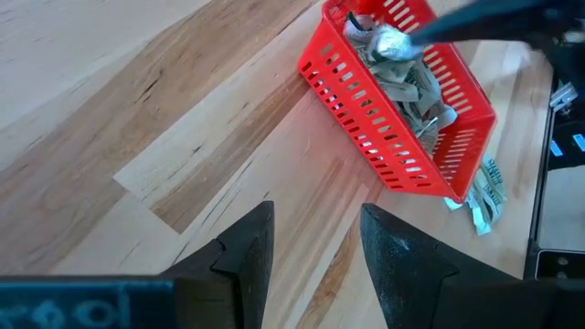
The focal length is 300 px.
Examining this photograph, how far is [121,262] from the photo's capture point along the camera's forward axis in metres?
0.138

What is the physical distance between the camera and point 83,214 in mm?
134

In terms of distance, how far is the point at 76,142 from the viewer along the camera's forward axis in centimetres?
13.9

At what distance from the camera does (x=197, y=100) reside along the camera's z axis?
0.574ft

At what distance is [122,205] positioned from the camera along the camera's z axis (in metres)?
0.143

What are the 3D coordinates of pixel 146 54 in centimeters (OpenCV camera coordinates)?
(-8.3, -6.4, 16.5)

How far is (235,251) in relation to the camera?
69mm

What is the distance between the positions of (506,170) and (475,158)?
19.2 cm

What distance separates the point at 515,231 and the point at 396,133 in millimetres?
258

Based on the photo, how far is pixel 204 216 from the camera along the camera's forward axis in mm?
162

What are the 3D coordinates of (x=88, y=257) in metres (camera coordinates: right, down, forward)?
(-0.093, 0.040, 0.132)

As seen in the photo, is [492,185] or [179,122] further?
[492,185]

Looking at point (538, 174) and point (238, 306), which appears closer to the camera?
point (238, 306)

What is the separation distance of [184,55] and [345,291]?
182 mm

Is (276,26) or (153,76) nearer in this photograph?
(153,76)

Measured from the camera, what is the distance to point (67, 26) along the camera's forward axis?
0.147 m

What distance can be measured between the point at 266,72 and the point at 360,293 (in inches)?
6.58

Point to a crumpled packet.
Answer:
(388, 43)
